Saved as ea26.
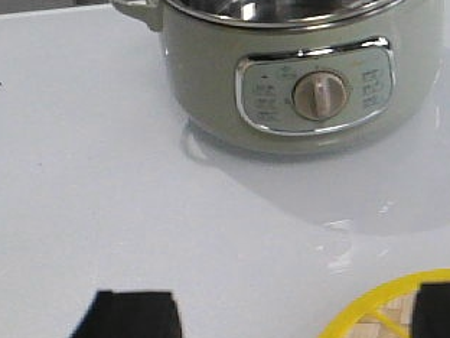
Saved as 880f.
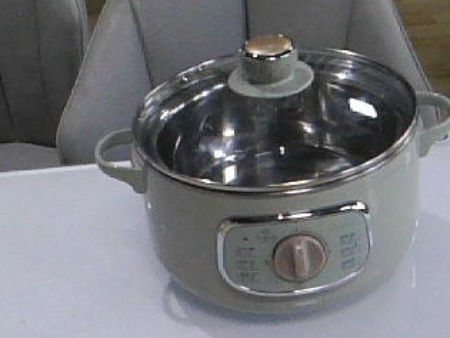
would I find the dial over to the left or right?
right

